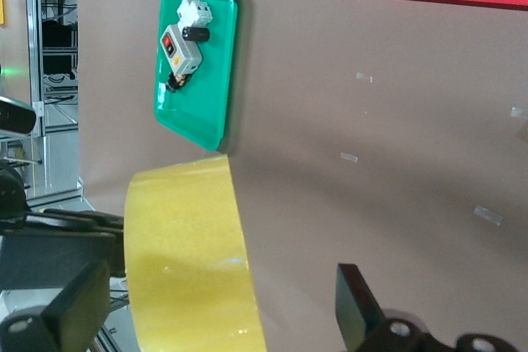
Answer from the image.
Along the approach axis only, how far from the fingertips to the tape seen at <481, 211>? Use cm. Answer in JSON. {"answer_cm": 30.7}
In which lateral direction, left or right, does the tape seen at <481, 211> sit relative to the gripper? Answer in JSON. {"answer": "right"}
